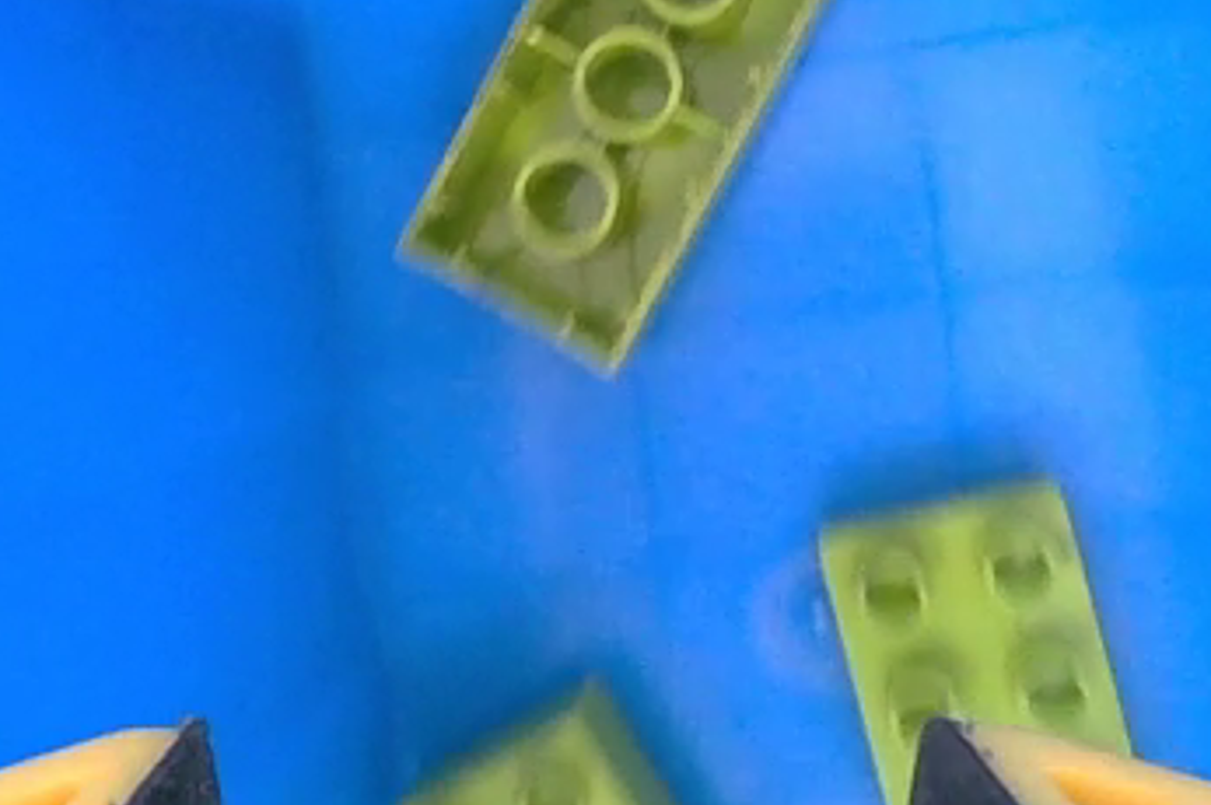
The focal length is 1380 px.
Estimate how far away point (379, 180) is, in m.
0.200
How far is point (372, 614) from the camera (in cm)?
20.1
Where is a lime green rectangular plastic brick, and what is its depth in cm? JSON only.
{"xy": [964, 607], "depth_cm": 17.4}
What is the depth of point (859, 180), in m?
0.186
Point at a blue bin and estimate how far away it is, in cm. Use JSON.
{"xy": [1205, 173], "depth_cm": 17.5}
